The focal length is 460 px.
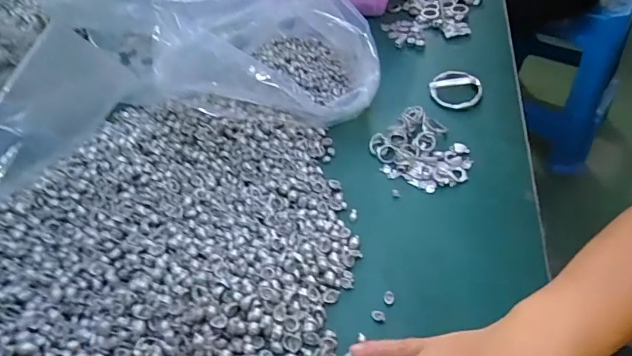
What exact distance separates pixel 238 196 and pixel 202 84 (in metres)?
0.135

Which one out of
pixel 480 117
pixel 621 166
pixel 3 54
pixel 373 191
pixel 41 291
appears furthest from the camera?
pixel 621 166

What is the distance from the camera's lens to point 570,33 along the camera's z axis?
1.040 metres

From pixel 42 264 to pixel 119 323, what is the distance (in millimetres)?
98

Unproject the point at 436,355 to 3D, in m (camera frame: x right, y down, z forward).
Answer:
(0.084, 0.123, 0.316)

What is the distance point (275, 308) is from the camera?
37.0cm

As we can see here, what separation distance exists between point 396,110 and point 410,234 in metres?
0.180

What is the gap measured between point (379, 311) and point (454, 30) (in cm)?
41.3

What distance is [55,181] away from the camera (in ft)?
1.436

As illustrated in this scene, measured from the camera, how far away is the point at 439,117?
1.660 ft

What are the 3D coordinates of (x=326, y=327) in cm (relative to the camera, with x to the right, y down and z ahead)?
(0.9, 11.9, 36.5)

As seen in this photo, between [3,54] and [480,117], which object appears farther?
[3,54]

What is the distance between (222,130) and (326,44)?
170mm

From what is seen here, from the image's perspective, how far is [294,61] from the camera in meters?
0.532

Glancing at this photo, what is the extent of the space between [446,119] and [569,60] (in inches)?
40.75

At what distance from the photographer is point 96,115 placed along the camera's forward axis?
547mm

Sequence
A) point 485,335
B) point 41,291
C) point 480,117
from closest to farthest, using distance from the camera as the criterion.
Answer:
point 485,335 < point 41,291 < point 480,117

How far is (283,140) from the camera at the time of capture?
1.604ft

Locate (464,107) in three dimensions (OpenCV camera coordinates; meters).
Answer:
(0.170, -0.080, 0.514)

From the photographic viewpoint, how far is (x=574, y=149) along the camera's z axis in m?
1.290

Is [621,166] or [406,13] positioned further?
[621,166]

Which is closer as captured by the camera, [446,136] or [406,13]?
[446,136]

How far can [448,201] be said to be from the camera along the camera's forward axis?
43.9 centimetres
